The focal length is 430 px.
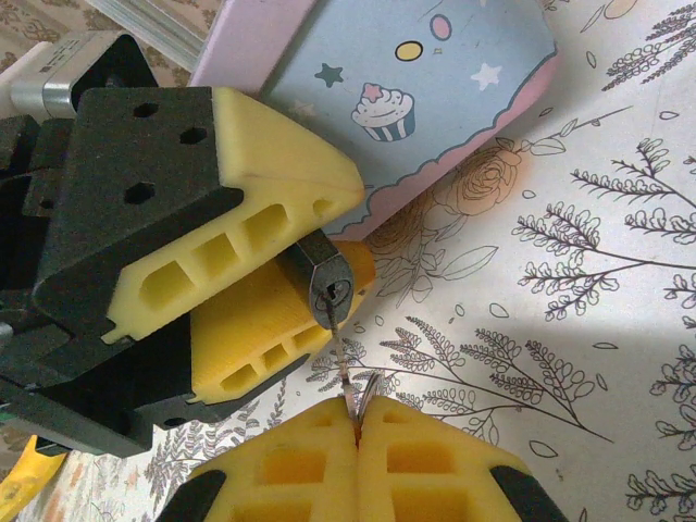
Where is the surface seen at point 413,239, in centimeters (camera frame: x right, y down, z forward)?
(2.3, -0.8, 15.8)

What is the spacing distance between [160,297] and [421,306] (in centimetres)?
8.4

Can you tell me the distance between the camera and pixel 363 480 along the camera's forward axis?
0.201 ft

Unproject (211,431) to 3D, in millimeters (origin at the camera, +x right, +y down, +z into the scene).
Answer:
(-71, 87, 215)

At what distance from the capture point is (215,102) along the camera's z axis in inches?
3.69

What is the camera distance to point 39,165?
0.097 meters

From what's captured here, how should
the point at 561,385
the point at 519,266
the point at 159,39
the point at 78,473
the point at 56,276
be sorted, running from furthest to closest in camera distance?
1. the point at 159,39
2. the point at 78,473
3. the point at 519,266
4. the point at 561,385
5. the point at 56,276

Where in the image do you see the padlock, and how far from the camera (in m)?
(326, 286), 0.106 m

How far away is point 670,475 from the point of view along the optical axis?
0.255 feet

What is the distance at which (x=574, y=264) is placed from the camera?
0.353 feet

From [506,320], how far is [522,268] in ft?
0.051

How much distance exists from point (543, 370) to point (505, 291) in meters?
0.025

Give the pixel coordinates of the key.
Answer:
(339, 347)

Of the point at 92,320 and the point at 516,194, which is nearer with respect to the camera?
the point at 92,320

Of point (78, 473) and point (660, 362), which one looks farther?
point (78, 473)

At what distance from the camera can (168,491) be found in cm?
22.6

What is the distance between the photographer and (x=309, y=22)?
0.092 meters

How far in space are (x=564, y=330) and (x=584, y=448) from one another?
2.7 centimetres

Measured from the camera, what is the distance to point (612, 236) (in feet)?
0.339
